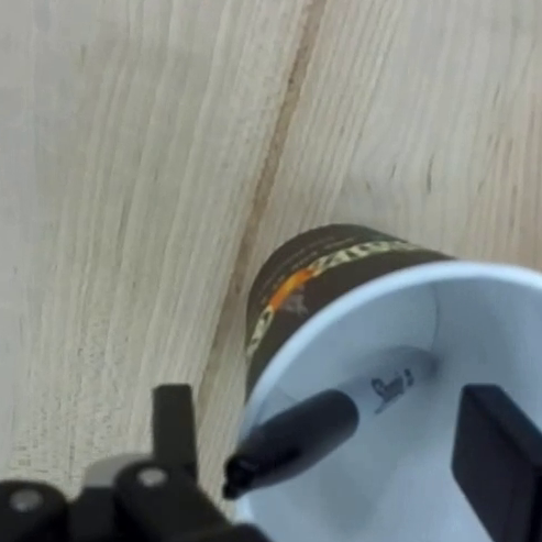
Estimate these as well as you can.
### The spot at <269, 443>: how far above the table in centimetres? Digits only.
11.4

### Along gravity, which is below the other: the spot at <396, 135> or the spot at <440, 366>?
spot at <396, 135>

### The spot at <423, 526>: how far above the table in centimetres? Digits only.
6.9

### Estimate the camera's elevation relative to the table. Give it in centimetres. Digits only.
25.4

